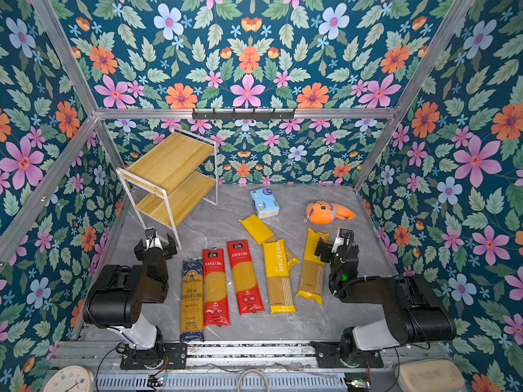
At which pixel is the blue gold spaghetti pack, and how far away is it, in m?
(193, 306), 0.835 m
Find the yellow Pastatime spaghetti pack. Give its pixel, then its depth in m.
(276, 252), 0.946 m
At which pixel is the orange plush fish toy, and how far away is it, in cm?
(319, 212), 101.5 cm
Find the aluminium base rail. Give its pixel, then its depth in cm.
(105, 363), 75.0 cm
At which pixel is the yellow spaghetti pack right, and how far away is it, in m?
(312, 281), 0.889 m
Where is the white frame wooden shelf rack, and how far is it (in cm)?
(177, 173), 81.5 cm
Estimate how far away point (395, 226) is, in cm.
99.5
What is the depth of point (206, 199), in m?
1.17
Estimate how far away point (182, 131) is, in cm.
92.1
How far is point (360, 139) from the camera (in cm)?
106.0
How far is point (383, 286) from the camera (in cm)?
50.4
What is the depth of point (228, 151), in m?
1.11
